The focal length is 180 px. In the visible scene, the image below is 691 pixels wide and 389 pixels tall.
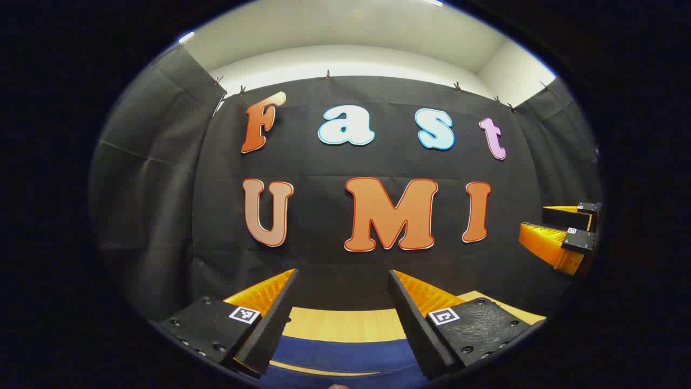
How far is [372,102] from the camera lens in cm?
74.5

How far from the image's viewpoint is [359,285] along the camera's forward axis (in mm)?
692

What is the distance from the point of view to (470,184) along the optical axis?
0.647 meters

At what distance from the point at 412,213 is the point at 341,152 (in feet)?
1.361

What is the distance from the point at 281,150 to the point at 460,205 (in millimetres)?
861

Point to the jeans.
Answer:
(345, 357)

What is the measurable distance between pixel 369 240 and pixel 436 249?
0.991ft

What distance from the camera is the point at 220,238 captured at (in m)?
0.677

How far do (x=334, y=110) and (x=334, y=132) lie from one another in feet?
0.486

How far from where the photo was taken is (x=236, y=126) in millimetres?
746

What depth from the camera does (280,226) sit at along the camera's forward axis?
699mm

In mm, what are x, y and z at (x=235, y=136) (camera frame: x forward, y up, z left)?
(744, 377, 592)

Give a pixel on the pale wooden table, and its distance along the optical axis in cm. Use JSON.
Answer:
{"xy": [340, 324], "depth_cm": 55.1}

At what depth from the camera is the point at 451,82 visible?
77.1 cm

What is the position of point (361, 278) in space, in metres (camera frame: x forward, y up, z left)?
(0.692, -0.408, -0.072)

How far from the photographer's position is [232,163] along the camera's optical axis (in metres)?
0.737
